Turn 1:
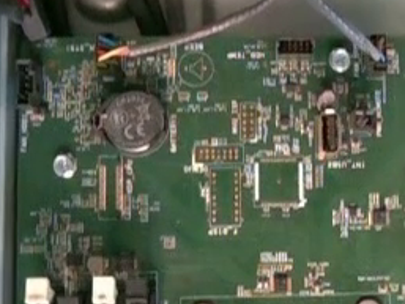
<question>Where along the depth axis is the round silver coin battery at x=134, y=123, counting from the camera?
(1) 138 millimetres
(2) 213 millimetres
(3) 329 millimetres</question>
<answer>(2) 213 millimetres</answer>
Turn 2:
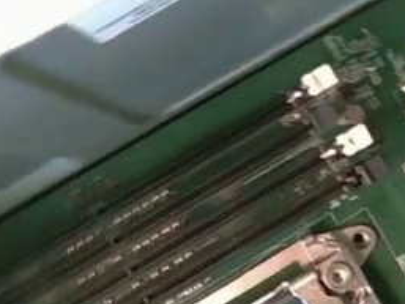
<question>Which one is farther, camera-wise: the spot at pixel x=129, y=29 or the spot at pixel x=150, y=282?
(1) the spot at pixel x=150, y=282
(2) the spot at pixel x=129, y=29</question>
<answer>(1) the spot at pixel x=150, y=282</answer>
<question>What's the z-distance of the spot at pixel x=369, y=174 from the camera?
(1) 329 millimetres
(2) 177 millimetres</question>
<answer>(2) 177 millimetres</answer>
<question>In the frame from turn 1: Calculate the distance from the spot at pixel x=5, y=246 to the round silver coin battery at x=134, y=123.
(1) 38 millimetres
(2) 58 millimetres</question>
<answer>(2) 58 millimetres</answer>
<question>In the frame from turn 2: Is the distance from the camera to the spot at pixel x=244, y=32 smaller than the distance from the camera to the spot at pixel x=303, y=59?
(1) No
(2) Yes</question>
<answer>(2) Yes</answer>
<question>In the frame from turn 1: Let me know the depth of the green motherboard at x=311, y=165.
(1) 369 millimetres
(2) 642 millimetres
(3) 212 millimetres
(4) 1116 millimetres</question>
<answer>(3) 212 millimetres</answer>
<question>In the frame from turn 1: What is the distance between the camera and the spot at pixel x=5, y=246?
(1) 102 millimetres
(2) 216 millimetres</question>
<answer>(2) 216 millimetres</answer>
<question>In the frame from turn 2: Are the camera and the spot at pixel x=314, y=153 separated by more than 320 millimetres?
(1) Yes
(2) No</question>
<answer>(2) No</answer>
